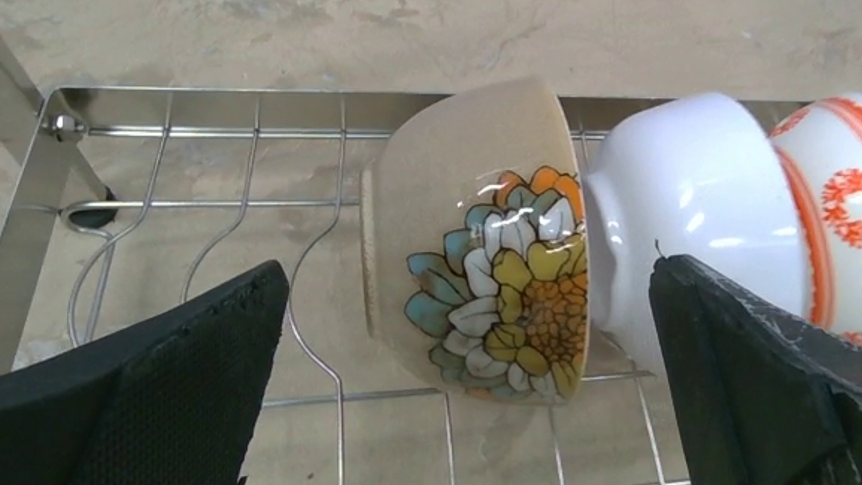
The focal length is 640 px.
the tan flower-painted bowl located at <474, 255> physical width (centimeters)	6.0
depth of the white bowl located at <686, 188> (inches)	8.0
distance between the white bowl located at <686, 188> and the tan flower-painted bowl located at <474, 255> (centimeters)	7.7
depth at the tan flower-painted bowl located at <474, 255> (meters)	0.165
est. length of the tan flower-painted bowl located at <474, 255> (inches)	3.5
